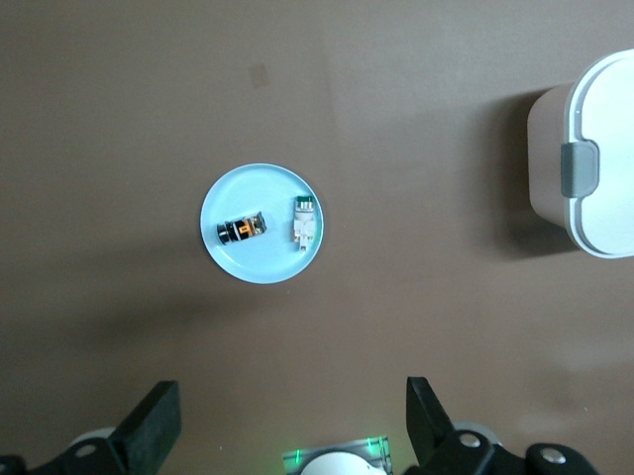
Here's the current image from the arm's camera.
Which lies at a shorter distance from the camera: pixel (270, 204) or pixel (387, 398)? Out of pixel (270, 204) and pixel (387, 398), closest to the camera is pixel (270, 204).
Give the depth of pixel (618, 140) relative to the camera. The picture puts pixel (618, 140) at a depth of 43.4cm.
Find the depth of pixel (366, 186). From the viewpoint of this photo, pixel (366, 186) is 59.0cm away.
